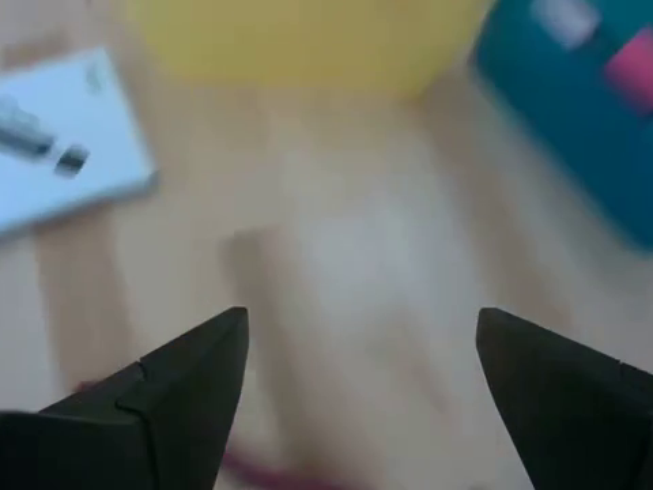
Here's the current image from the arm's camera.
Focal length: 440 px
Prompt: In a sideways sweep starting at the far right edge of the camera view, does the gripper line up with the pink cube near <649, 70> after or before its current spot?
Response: Before.

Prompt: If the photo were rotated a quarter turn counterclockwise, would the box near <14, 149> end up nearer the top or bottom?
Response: Bottom.

